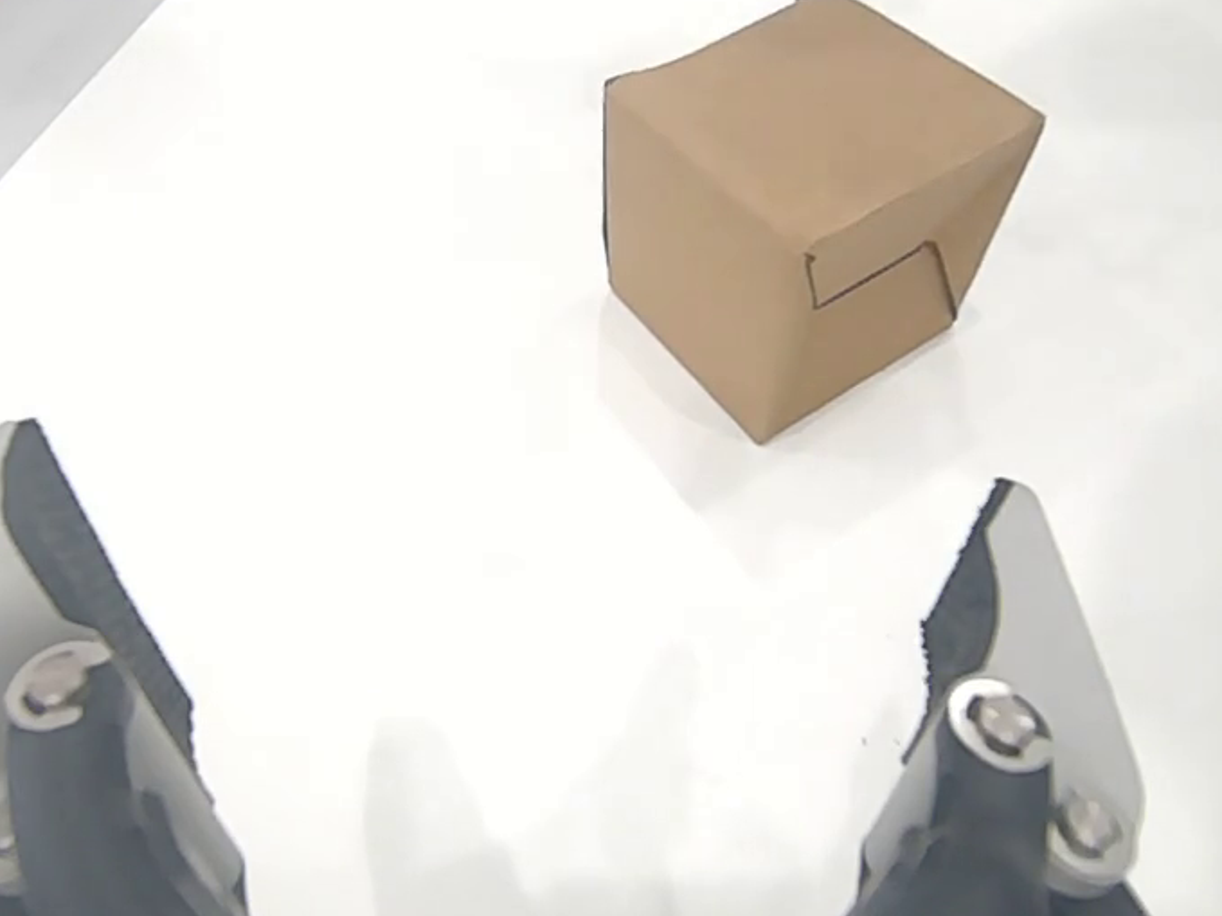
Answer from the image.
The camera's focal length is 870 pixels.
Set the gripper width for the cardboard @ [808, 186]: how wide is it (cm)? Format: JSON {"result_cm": 11.8}
